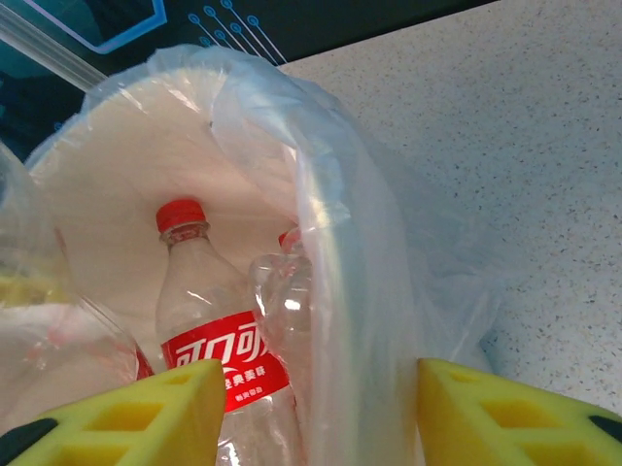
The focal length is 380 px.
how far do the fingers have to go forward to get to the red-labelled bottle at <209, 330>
9.5 cm or so.
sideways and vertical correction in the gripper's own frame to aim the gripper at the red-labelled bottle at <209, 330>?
Move the gripper 5.8 cm left and 6.6 cm down.
